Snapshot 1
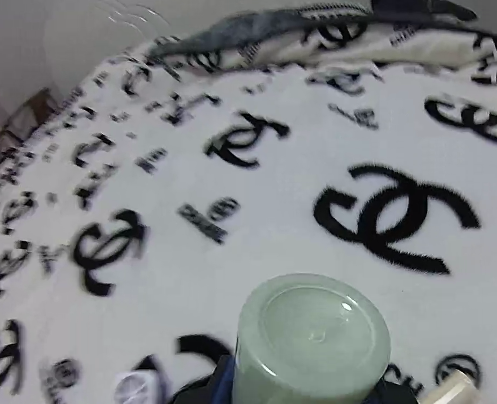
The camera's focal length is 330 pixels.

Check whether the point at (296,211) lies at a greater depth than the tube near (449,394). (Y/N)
Y
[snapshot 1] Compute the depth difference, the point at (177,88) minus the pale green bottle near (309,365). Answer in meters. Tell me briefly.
by 0.645 meters
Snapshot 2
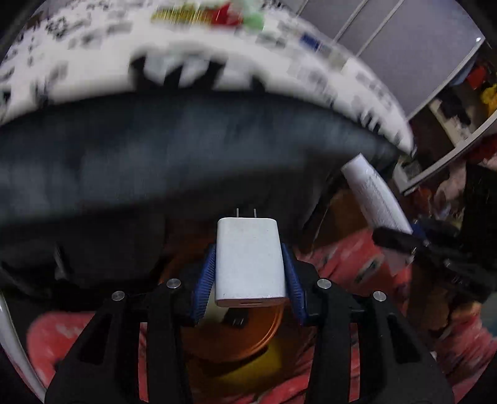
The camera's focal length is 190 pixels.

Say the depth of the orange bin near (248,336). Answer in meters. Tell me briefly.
Its depth is about 0.337 meters.
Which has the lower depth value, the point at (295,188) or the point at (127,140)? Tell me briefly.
The point at (127,140) is the nearer one.
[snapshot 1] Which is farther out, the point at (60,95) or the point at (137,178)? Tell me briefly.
The point at (60,95) is the farther one.
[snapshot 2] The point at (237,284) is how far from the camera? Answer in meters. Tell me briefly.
Depth: 0.093 meters.
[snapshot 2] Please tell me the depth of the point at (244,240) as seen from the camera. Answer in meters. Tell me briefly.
Depth: 0.109 meters.
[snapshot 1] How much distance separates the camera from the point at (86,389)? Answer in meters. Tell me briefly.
Approximately 0.194 meters.
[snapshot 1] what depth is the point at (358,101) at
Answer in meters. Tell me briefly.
Roughly 0.370 meters.
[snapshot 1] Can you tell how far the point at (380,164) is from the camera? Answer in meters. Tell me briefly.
Close to 0.265 meters.
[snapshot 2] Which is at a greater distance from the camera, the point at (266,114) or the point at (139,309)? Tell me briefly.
the point at (266,114)
